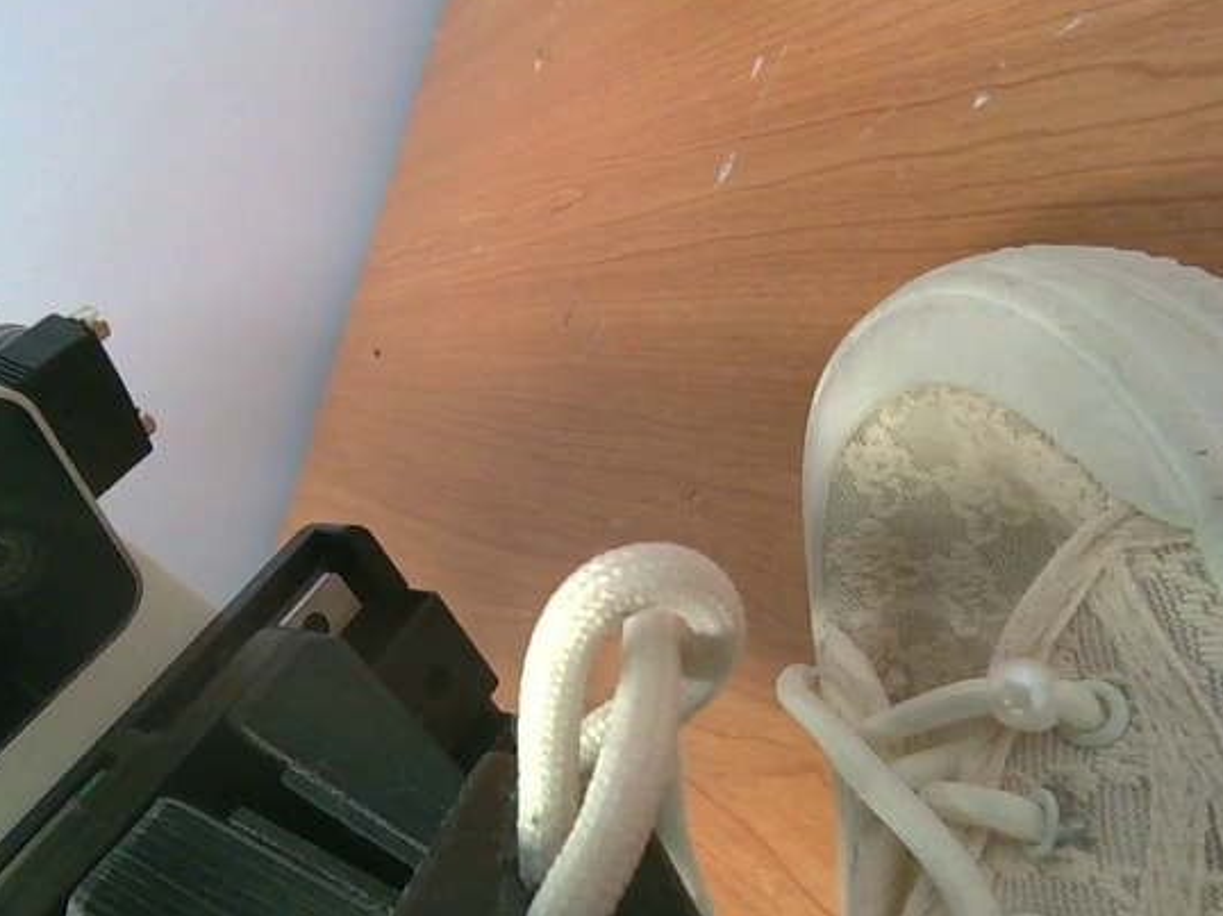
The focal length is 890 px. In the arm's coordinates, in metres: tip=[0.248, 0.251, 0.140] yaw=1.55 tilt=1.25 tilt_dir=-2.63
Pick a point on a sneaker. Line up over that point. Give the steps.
Sneaker: at (1028, 698)
Spot straight below the gripper: (927, 844)
Gap right in the image ≈ 0.020 m
Gap up in the image ≈ 0.016 m
Image right, in the arm's axes = (cos(yaw), sin(yaw)) = (cos(1.55), sin(1.55)) = (0.021, 1.000)
Image up, in the arm's axes = (-sin(yaw), cos(yaw)) = (-1.000, 0.021)
Move = gap right × image right + gap up × image up = 0.020 × (0.021, 1.000) + 0.016 × (-1.000, 0.021) = (-0.016, 0.020) m
New position = tip + move = (0.248, 0.251) + (-0.016, 0.020) = (0.232, 0.271) m
Distance to move = √((-0.016)² + 0.020²) = 0.026 m
Lined up before the move (within 0.02 m)? 0.026 ≥ 0.02, so no
